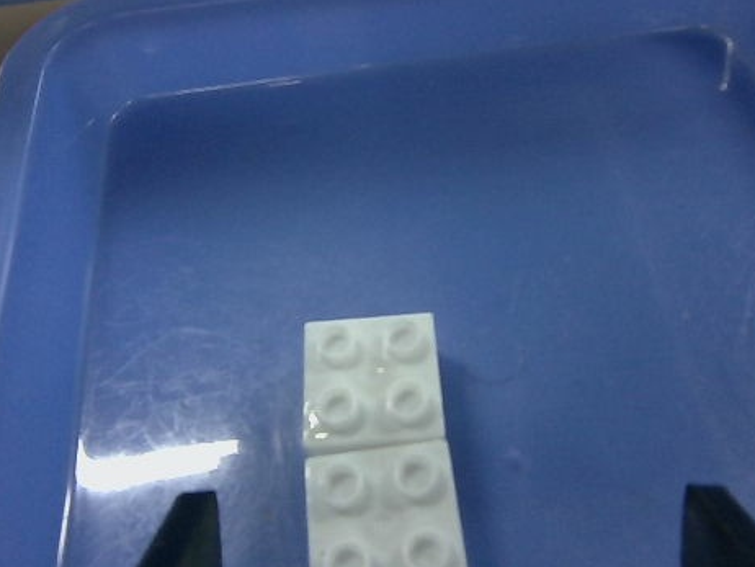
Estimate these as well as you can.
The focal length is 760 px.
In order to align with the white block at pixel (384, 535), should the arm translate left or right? left
